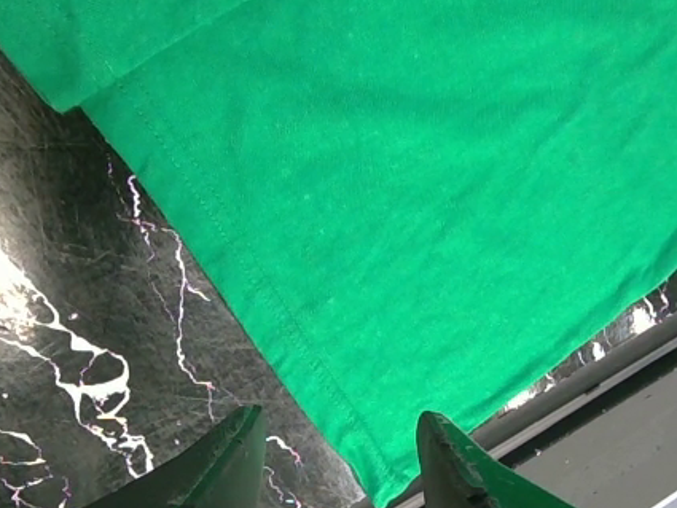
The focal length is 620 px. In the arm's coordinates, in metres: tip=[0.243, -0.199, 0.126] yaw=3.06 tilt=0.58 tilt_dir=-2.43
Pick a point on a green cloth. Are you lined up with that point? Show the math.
Green cloth: pixel (429, 160)
Where the gripper would land: (219, 269)
Gap right in the picture ~ 0.089 m
Gap up in the picture ~ 0.037 m
Picture right, in the arm's axes = (cos(yaw), sin(yaw)) = (cos(3.06), sin(3.06)) = (-0.997, 0.082)
Picture up, in the arm's axes = (-sin(yaw), cos(yaw)) = (-0.082, -0.997)
Move = gap right * picture right + gap up * picture up = 0.089 * (-0.997, 0.082) + 0.037 * (-0.082, -0.997) = (-0.092, -0.030) m
New position = tip + move = (0.243, -0.199) + (-0.092, -0.030) = (0.151, -0.229) m
Distance to move = sqrt((-0.092)**2 + (-0.030)**2) = 0.097 m
Lined up (within 0.02 m)? 0.097 >= 0.02, so no
